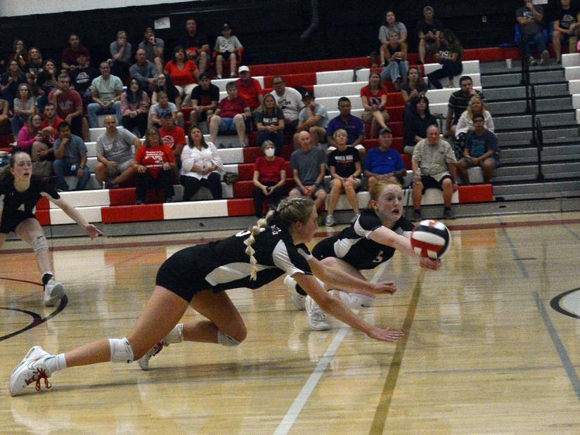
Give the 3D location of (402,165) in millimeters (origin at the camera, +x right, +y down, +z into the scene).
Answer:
(1857, -859, 13328)

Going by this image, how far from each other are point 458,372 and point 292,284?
7.57 ft

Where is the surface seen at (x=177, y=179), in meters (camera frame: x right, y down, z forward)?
(-2.01, -0.68, 14.42)

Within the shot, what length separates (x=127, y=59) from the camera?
17424 millimetres

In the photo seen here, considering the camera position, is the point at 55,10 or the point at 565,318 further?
the point at 55,10

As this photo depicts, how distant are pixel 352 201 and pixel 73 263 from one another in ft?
15.0

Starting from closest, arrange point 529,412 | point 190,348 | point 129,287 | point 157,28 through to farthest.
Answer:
point 529,412, point 190,348, point 129,287, point 157,28

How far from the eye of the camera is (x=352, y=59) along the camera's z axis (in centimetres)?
1719

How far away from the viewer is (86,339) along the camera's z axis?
5.94m

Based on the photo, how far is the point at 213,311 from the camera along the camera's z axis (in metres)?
4.94

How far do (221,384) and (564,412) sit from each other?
6.08 feet

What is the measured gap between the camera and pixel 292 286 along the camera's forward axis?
654 cm

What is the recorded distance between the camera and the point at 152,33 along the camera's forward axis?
17.4m

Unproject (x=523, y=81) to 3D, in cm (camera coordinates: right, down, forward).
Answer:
(457, -267, 1582)

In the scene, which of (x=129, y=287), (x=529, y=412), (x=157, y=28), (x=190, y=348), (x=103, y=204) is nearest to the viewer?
(x=529, y=412)

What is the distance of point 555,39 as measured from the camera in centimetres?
1632

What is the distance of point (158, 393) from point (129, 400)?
6.7 inches

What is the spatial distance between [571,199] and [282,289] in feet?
23.5

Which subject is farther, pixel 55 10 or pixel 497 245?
pixel 55 10

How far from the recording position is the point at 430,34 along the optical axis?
16183 mm

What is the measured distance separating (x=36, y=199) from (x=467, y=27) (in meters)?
12.6

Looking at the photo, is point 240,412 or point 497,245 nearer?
point 240,412

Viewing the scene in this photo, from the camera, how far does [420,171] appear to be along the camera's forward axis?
13.2 meters
